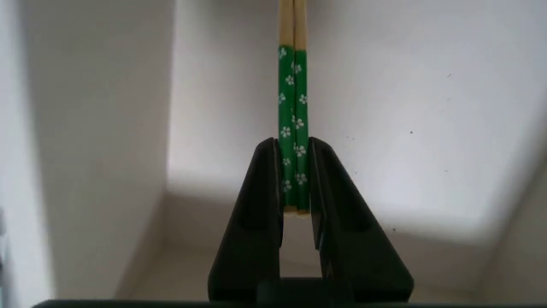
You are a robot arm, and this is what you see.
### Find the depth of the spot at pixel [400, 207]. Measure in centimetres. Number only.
25.4

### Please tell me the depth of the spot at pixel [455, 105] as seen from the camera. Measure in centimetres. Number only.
22.0

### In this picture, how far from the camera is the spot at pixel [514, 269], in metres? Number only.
0.233

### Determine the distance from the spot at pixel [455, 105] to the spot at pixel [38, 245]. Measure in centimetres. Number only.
28.6

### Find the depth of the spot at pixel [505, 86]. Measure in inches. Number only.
8.3

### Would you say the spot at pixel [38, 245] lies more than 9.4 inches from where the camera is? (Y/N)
N.

